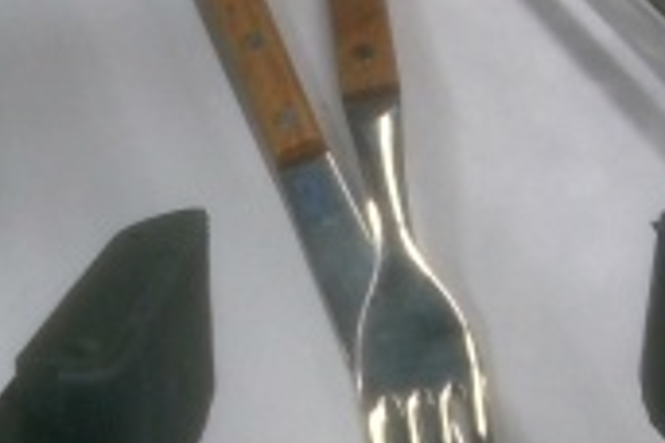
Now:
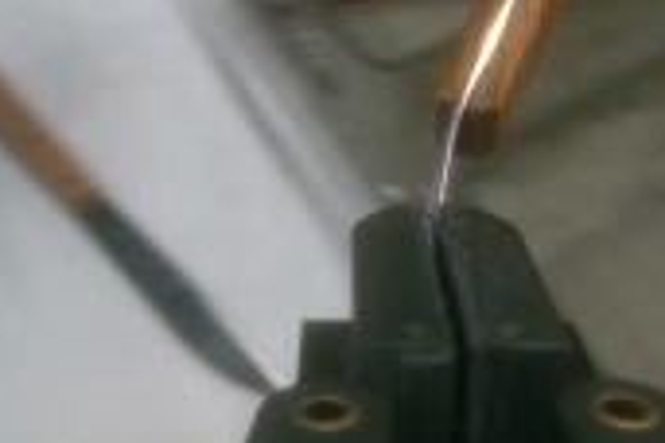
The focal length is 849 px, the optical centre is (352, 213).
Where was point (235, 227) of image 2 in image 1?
[547, 188]
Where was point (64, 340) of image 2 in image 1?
[290, 360]
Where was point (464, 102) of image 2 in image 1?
moved
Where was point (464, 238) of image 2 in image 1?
on the gripper
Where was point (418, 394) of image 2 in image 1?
on the gripper
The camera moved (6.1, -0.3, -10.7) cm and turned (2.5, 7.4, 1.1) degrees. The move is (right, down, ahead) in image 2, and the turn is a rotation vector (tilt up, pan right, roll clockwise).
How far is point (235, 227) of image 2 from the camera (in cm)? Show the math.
Same point in image 1: (547, 188)
Lens distortion: small
With the camera's turn undone = (547, 188) rotated by (-2.5, -7.4, -1.1) degrees = (434, 223)
Shift in x = 434 - 235 = 199 px
Pixels from centre = 434 - 352 = 82 px
Depth = (focal length × move right - pixels from centre × move ahead) / shift = (849 × 6.1 - 82 × (-10.7)) / 199 = (5178.9 - (-877.4)) / 199 = 6056.3 / 199 = 30.4 cm
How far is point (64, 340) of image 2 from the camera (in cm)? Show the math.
Same point in image 1: (290, 360)
Lens distortion: small
With the camera's turn undone = (290, 360) rotated by (-2.5, -7.4, -1.1) degrees = (180, 404)
Shift in x = 180 - 64 = 116 px
Pixels from centre = 180 - 352 = -172 px
Depth = (focal length × move right - pixels from centre × move ahead) / shift = (849 × 6.1 - (-172) × (-10.7)) / 116 = (5178.9 - 1840.4) / 116 = 3338.5 / 116 = 28.8 cm
